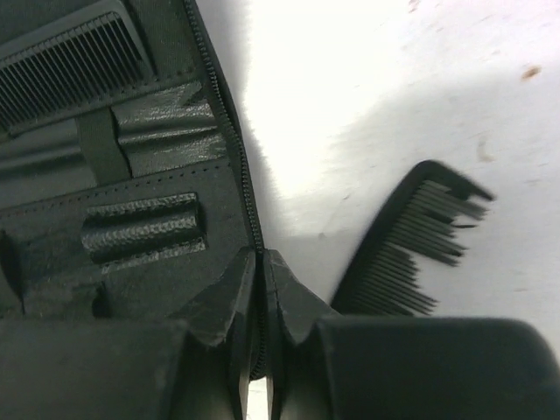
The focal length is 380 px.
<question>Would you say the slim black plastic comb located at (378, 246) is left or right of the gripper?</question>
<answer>right</answer>
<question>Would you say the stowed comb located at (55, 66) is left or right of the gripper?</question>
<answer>left</answer>
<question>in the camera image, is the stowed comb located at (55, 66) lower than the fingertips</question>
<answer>no</answer>
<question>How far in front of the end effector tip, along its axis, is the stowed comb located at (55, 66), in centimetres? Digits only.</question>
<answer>6.0</answer>
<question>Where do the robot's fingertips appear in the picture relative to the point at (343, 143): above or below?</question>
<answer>below</answer>
